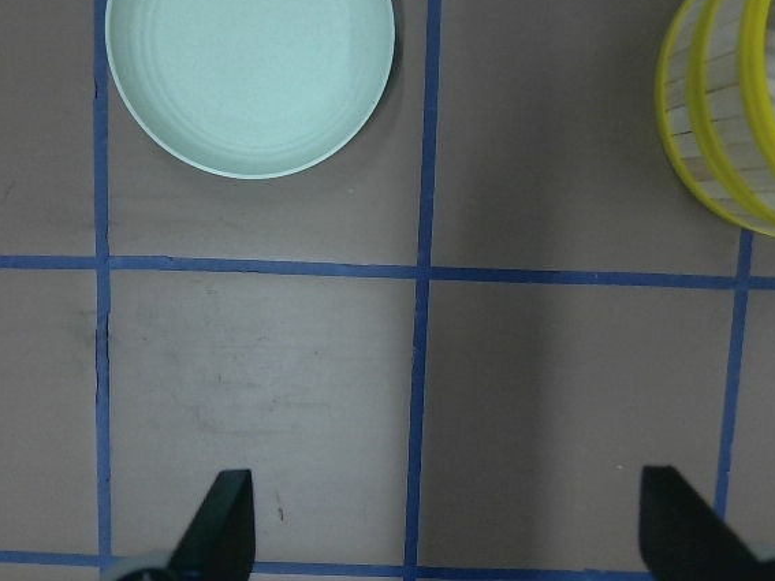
What's the spacing between the jaw tips and the mint-green round plate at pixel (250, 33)?
(a) 737 millimeters
(b) 384 millimeters
(b) 384 millimeters
